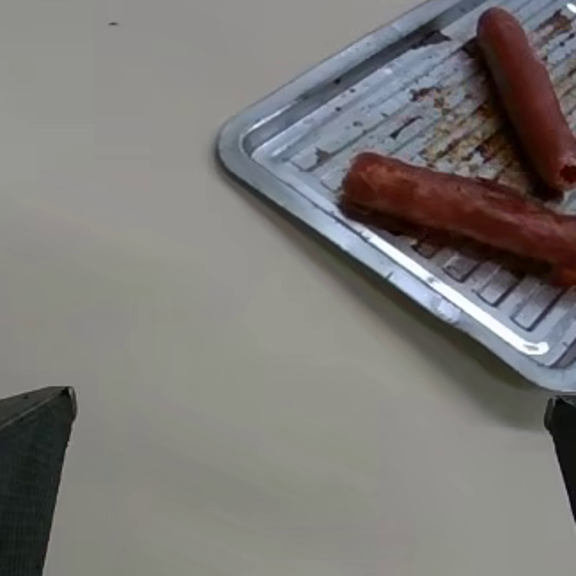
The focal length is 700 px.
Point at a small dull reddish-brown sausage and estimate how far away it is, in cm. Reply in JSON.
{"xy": [521, 78], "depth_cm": 25.5}
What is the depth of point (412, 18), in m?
0.276
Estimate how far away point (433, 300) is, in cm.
20.0
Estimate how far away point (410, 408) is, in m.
0.181
